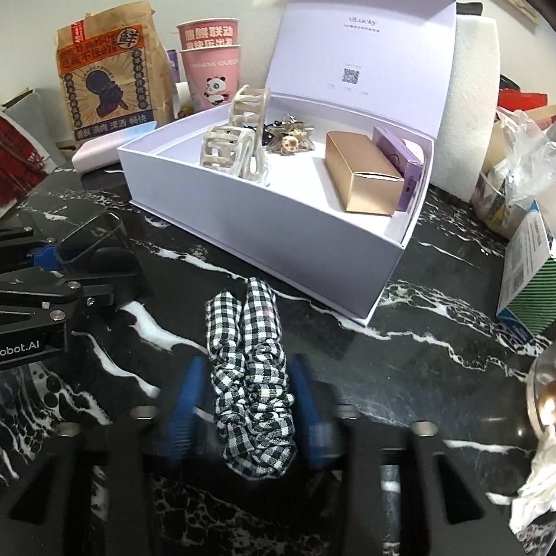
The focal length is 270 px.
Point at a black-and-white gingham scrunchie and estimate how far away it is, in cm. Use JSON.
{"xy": [254, 400], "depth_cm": 9.6}
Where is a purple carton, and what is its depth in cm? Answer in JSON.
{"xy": [391, 145], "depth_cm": 18.7}
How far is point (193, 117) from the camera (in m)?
0.228
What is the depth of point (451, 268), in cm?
16.7
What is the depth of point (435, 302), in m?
0.150
